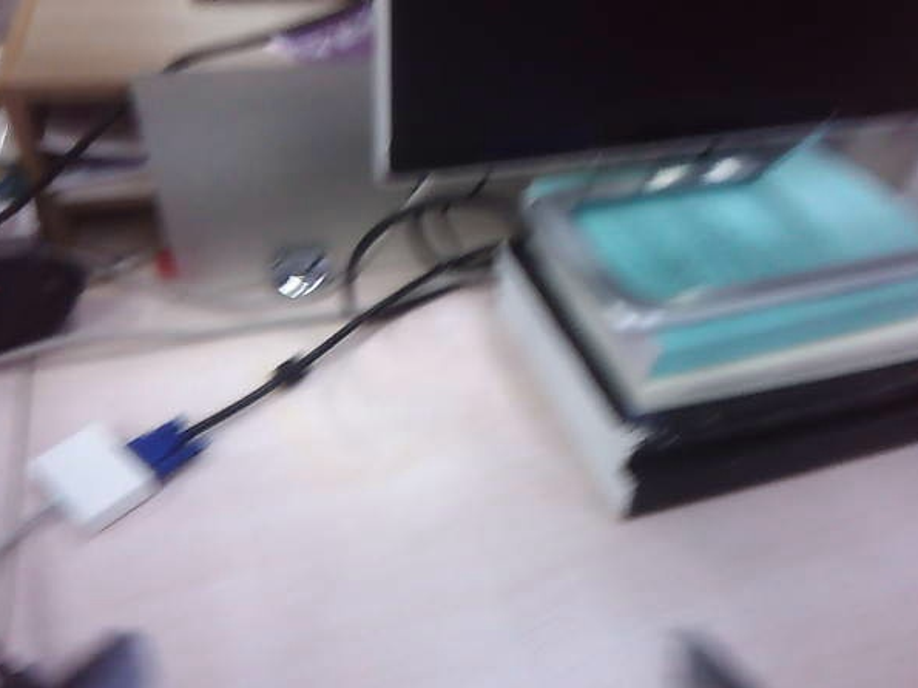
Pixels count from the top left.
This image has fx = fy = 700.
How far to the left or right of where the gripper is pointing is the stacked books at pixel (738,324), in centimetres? 15.8 centimetres to the right
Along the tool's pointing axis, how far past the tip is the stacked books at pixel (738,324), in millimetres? ~302 millimetres
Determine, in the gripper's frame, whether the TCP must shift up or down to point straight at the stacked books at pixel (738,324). down
